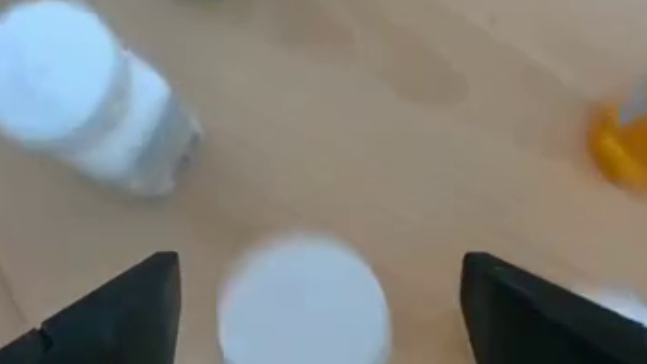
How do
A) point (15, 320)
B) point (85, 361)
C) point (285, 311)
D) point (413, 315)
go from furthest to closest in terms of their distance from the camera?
point (15, 320)
point (413, 315)
point (285, 311)
point (85, 361)

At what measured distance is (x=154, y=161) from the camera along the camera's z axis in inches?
7.42

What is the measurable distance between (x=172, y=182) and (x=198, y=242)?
0.025m

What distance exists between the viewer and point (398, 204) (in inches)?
9.01

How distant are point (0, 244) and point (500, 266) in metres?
0.362

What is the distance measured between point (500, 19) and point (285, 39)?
0.084 metres

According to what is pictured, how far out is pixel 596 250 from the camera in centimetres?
22.7

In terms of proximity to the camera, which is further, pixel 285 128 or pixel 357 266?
pixel 285 128

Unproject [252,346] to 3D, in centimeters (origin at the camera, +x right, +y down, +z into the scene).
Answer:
(-1.9, 4.2, 15.3)

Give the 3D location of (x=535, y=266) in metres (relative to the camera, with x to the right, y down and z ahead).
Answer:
(0.076, 0.031, 0.226)

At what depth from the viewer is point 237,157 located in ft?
0.758

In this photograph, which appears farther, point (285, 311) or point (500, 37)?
point (500, 37)

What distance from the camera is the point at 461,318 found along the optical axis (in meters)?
0.222

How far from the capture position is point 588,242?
0.227m

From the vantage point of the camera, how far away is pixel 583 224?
22.8 centimetres

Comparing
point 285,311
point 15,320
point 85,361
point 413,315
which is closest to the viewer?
point 85,361

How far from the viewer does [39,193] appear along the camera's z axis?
8.98 inches

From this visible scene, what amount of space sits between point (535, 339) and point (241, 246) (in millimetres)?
153

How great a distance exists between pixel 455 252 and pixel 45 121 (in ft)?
0.488

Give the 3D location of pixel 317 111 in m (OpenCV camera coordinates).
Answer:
(-0.003, -0.027, 0.234)

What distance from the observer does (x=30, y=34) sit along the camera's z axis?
0.493 ft

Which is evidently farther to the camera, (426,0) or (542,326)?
(426,0)

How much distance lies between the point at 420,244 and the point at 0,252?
284 millimetres
